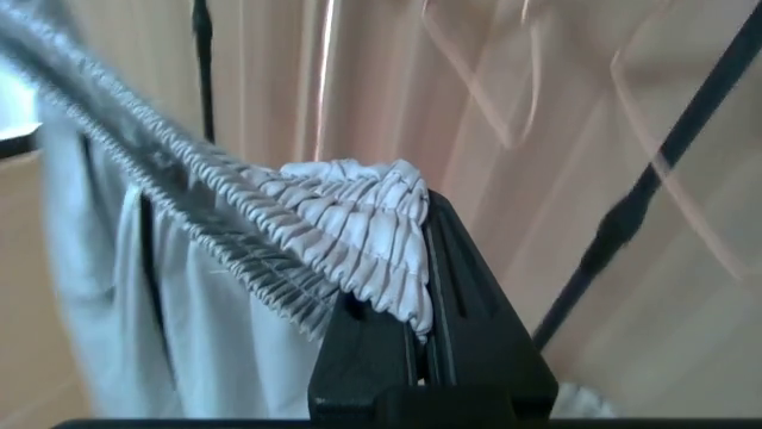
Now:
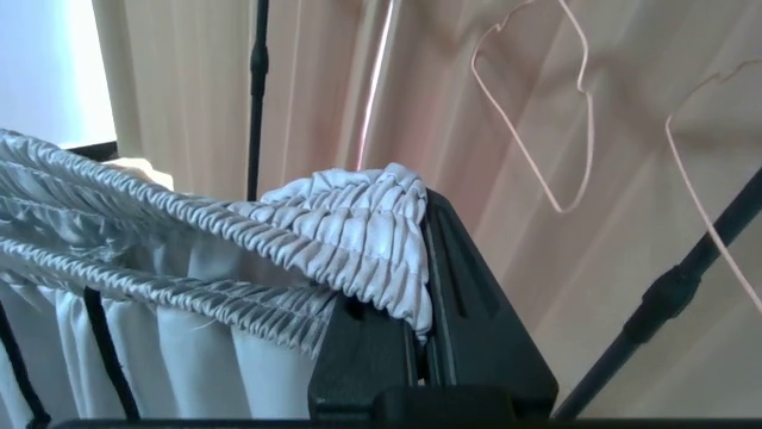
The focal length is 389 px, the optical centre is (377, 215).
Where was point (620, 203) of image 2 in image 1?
[577, 143]
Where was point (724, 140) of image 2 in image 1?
[669, 72]
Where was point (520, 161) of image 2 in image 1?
[479, 110]
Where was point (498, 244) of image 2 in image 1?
[464, 196]
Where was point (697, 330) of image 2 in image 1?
[651, 259]
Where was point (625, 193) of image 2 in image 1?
[580, 134]
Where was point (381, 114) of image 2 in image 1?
[337, 74]
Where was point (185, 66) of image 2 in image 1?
[124, 37]
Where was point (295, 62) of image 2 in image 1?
[242, 24]
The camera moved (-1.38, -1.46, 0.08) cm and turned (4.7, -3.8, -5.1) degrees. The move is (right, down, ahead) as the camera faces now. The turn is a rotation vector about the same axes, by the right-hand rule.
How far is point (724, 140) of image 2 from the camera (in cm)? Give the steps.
In image 1: (669, 72)
Lens distortion: small
With the camera's turn undone = (669, 72) rotated by (-4.7, 3.8, 5.1) degrees = (714, 129)
Parallax in y = 129 - 140 = -11 px
Pixels from centre = 129 - 215 = -86 px
Depth = (focal length · move down - pixels from centre · move ahead) / parallax = (389 · (-1.46) - (-86) · 0.08) / (-11) = (-567.94 - (-6.88)) / (-11) = -561.06 / (-11) = 51.0 cm
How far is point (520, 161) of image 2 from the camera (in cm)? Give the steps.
In image 1: (479, 110)
Lens distortion: small
With the camera's turn undone = (479, 110) rotated by (-4.7, 3.8, 5.1) degrees = (513, 152)
Parallax in y = 152 - 161 = -9 px, too small to triangulate
Estimated depth ≈ 66.7 cm
